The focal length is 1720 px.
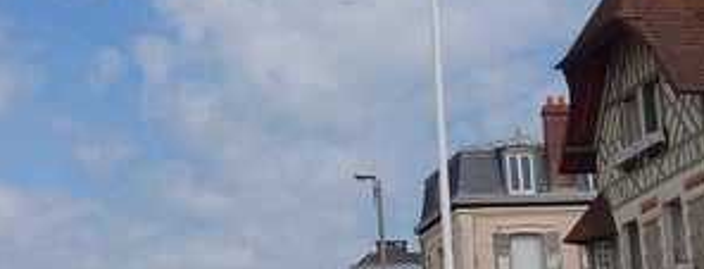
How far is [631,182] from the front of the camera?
37.1 metres

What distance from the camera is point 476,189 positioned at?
5536cm

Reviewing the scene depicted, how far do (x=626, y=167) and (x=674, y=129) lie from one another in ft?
9.36

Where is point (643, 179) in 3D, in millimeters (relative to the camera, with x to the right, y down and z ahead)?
(5982, 940, 36326)

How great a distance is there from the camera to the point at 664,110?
114 ft

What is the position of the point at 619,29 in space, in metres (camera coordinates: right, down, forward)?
(5.37, -2.10, 35.55)

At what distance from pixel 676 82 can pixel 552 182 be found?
78.0 ft

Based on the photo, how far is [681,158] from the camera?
112 feet

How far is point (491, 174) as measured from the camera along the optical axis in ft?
183

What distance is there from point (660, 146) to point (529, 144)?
21164mm

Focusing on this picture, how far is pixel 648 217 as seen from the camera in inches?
1416

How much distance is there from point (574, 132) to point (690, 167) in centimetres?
609

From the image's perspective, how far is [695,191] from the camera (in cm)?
3336

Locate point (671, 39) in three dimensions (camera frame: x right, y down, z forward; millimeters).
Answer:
(6023, -1792, 33440)

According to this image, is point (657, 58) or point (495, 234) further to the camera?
point (495, 234)

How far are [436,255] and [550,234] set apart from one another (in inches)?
144

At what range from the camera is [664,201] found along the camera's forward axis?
34890 mm

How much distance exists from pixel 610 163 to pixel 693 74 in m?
6.10

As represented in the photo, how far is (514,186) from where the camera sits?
183 feet
